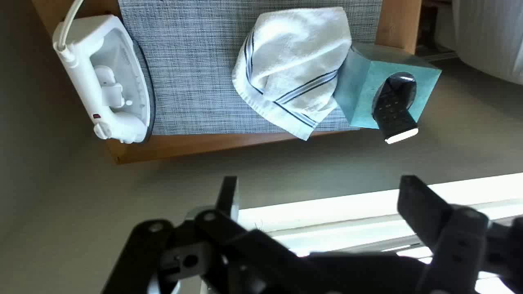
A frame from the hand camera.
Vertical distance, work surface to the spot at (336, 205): 4.4 in
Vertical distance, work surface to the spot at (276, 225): 4.5 in
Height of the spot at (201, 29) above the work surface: 0.0 in
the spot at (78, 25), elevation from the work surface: 2.5 in
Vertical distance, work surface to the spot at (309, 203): 4.5 in
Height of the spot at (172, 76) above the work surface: 0.0 in
